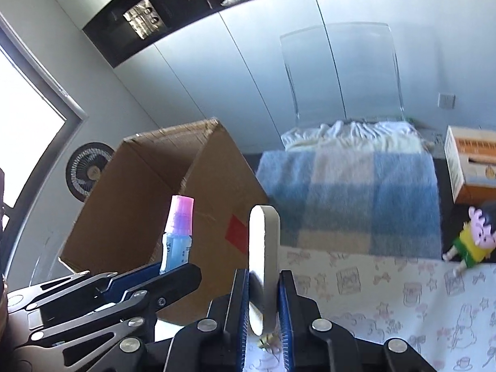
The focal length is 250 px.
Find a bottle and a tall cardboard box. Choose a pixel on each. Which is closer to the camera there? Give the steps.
Bottle: pixel (177, 239), depth ≈ 15.2 cm
Tall cardboard box: pixel (116, 234), depth ≈ 47.1 cm
Comparison: 15.2 < 47.1
Answer: bottle
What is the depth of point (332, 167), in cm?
49.9
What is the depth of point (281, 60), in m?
1.024
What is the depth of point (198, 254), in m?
0.320
